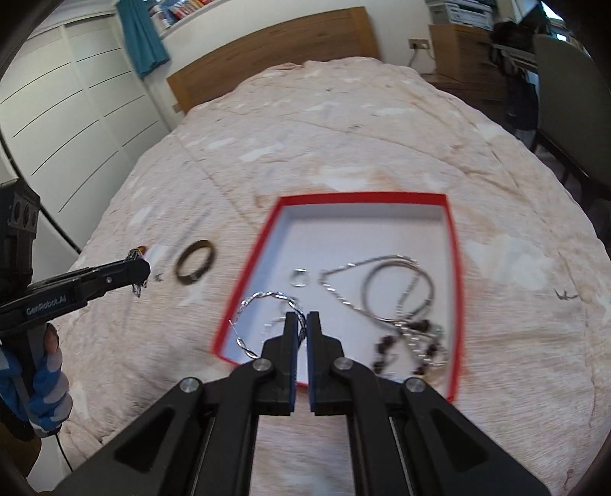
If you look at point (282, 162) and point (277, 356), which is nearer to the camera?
point (277, 356)

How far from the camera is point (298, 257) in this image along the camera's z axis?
0.275 metres

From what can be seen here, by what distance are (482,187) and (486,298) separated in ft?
0.588

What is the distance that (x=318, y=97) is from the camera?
28.79 inches

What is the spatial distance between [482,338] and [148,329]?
0.390 meters

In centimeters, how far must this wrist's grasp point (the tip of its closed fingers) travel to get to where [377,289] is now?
11.4

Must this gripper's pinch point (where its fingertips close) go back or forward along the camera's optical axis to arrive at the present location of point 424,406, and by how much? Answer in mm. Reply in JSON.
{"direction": "back", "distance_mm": 75}

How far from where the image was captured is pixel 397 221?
0.842ft

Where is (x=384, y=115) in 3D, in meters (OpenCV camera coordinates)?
(0.202, -0.352, 0.480)

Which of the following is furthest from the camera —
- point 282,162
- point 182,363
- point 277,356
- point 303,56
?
point 303,56

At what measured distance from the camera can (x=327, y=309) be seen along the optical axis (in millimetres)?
224

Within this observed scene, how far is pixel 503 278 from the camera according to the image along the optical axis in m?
0.162

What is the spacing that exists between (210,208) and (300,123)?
1.245 feet

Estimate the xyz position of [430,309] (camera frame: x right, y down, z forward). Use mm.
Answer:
(115, 47, 186)

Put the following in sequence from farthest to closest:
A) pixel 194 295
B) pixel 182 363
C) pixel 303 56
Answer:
1. pixel 303 56
2. pixel 194 295
3. pixel 182 363

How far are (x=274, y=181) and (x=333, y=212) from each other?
0.521 ft

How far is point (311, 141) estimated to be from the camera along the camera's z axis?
481 millimetres

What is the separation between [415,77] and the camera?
673mm

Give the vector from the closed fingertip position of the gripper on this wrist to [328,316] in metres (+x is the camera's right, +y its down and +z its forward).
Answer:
(0.023, 0.020, 0.091)

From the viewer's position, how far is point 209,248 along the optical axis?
0.328 m

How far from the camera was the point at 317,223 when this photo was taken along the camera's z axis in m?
0.296

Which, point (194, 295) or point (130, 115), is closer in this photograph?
point (194, 295)

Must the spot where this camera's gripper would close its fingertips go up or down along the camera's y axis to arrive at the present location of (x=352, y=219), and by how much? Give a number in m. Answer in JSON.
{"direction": "up", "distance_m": 0.082}

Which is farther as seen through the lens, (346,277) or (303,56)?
(303,56)

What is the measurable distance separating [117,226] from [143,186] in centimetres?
21.7

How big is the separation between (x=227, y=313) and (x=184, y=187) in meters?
0.450

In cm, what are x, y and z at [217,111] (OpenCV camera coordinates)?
(-46.9, -80.8, 105.6)
